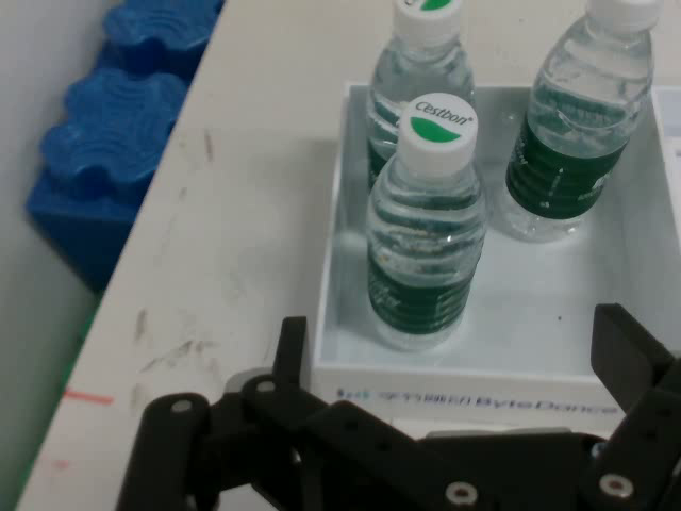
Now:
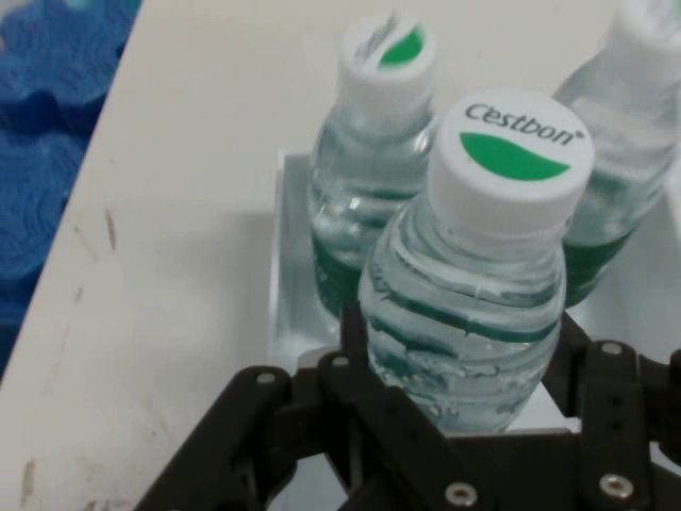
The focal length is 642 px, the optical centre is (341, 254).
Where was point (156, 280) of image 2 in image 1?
[243, 187]
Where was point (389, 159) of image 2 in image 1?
[428, 76]
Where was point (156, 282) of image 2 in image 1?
[243, 189]
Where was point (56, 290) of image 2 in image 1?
[167, 189]
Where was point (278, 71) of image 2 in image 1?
[350, 26]
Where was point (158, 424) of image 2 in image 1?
[241, 291]
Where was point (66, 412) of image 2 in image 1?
[173, 278]
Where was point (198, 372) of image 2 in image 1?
[273, 256]
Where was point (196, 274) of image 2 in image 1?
[274, 184]
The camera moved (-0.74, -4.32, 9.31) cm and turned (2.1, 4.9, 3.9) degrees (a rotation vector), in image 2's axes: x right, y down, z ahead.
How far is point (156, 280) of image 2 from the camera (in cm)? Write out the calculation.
Match in image 1: (243, 187)
Lens distortion: small
Corrected for the turn = (243, 187) rotated by (-2.1, -4.9, -3.9) degrees = (183, 219)
Shift in y = 219 − 280 = -61 px
Pixels from centre = 219 − 254 = -35 px
Depth = (focal length × move down − pixels from centre × move ahead) ÷ shift = (642 × (-4.32) − (-35) × 9.31) ÷ (-61) = (-2773.44 − (-325.85)) ÷ (-61) = -2447.59 ÷ (-61) = 40.1 cm
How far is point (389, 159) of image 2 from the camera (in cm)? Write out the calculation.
Match in image 1: (428, 76)
Lens distortion: small
Corrected for the turn = (428, 76) rotated by (-2.1, -4.9, -3.9) degrees = (361, 99)
Shift in y = 99 − 159 = -60 px
Pixels from centre = 99 − 254 = -155 px
Depth = (focal length × move down − pixels from centre × move ahead) ÷ shift = (642 × (-4.32) − (-155) × 9.31) ÷ (-60) = (-2773.44 − (-1443.05)) ÷ (-60) = -1330.39 ÷ (-60) = 22.2 cm
